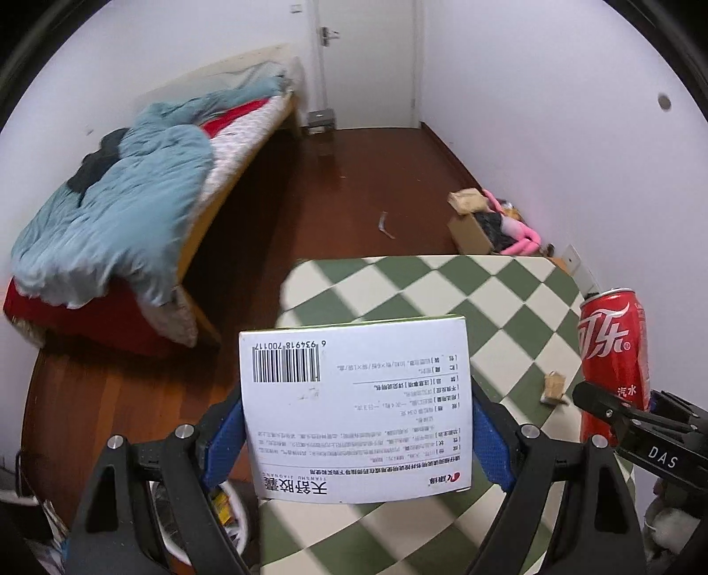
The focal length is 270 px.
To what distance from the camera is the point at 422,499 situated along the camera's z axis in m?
0.242

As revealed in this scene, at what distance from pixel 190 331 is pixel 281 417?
0.692 m

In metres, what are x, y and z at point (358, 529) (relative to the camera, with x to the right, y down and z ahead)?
(0.002, 0.257, 0.224)

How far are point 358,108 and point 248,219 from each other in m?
1.531

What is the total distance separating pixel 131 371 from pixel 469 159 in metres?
2.003

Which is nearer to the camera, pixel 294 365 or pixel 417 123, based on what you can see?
pixel 294 365

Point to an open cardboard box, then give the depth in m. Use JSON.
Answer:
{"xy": [471, 230], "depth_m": 0.927}

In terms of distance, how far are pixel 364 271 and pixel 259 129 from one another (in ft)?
3.532

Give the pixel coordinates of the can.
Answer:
(612,354)

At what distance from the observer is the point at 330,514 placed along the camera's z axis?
23.6cm

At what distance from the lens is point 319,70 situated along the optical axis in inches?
63.89

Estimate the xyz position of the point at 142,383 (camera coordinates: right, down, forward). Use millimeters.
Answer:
(-803, 313, 750)

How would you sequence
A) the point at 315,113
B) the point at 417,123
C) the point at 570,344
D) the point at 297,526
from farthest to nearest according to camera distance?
the point at 417,123
the point at 315,113
the point at 570,344
the point at 297,526

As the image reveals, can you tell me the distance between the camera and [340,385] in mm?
95

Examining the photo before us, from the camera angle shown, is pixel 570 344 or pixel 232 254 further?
pixel 232 254

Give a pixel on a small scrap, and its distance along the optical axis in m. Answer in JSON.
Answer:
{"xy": [382, 225], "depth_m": 1.196}

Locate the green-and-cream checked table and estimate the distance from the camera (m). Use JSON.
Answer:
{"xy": [398, 283], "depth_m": 0.433}

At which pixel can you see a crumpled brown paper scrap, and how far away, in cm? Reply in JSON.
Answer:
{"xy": [552, 386], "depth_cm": 29.6}

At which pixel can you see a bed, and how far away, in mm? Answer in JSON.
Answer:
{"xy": [133, 198], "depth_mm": 520}

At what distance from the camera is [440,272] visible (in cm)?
44.4

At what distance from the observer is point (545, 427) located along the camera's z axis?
27.3cm

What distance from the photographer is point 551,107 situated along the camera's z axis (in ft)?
1.896

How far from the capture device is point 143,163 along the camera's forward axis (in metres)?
0.726
